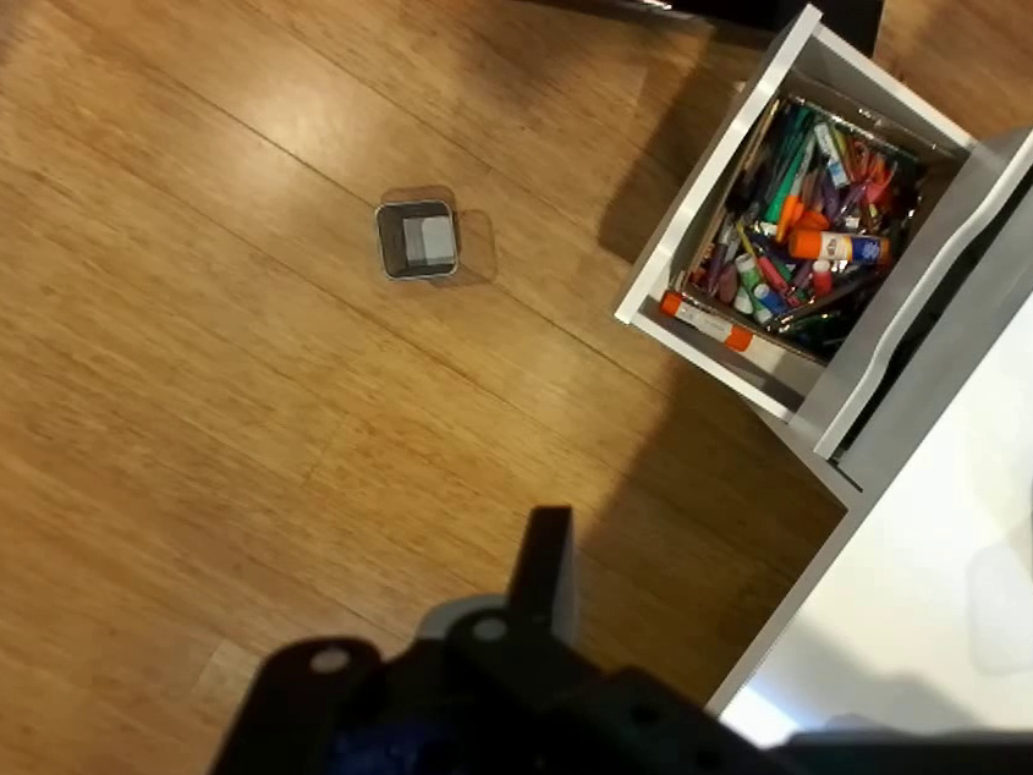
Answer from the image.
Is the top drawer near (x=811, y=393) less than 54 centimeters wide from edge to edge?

yes

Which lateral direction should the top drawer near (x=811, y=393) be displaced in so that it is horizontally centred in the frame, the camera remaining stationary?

left

